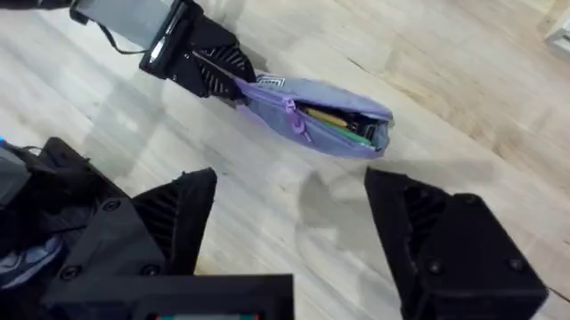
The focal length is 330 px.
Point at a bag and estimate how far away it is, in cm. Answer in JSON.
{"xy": [327, 118], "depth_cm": 39.7}
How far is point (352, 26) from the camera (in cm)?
47.0
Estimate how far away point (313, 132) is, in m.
0.390
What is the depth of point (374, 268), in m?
0.459
